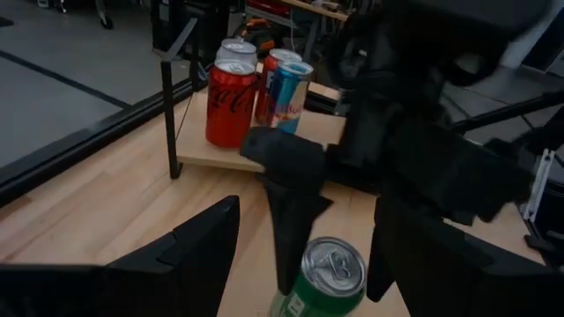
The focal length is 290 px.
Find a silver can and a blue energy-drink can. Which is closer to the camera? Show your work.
Silver can: at (238, 49), depth ≈ 43.9 cm
Blue energy-drink can: at (293, 74), depth ≈ 38.7 cm
Compare the depths: 38.7 < 43.9
Answer: blue energy-drink can
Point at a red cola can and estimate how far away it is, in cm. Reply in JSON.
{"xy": [232, 89], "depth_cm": 36.9}
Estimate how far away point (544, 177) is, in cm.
56.9
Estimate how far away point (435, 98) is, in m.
0.187
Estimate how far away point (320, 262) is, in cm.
22.3
